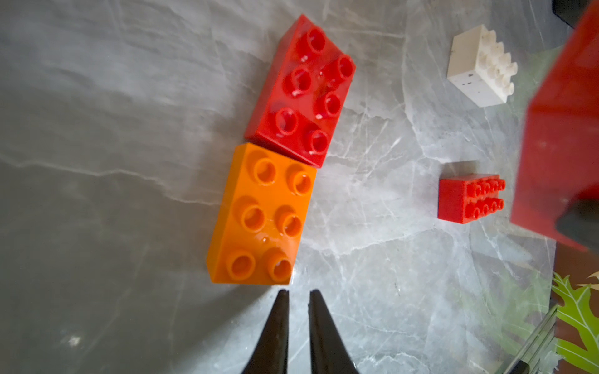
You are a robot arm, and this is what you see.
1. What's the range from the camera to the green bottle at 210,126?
This image doesn't seem to have a green bottle in it.
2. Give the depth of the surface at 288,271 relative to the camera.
The image puts the surface at 288,271 at a depth of 8.4 cm.
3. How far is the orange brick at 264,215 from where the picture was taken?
The orange brick at 264,215 sits 7.7 cm from the camera.
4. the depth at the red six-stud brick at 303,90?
From the viewpoint of this photo, the red six-stud brick at 303,90 is 8.0 cm away.
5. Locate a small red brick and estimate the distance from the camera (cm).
467,199, 16.3 cm
